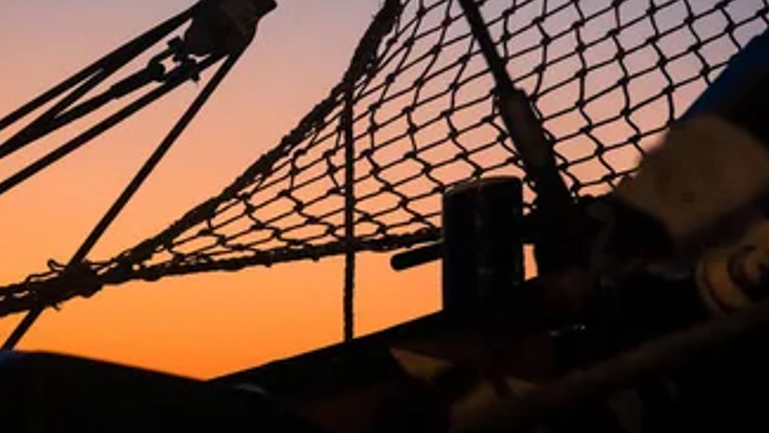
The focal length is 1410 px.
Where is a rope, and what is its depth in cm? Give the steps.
Position in the image: (349, 225)
Edge pixels: (349, 91), (349, 341)
Apparent size = 341 − 91 = 250 px
Physical size ≈ 44.4 cm
Depth = focal length × physical size / apparent size = 1410 × 44.4 / 250 = 250.4 cm
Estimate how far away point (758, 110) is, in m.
1.448
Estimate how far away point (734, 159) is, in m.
1.215
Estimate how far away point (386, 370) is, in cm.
170.1
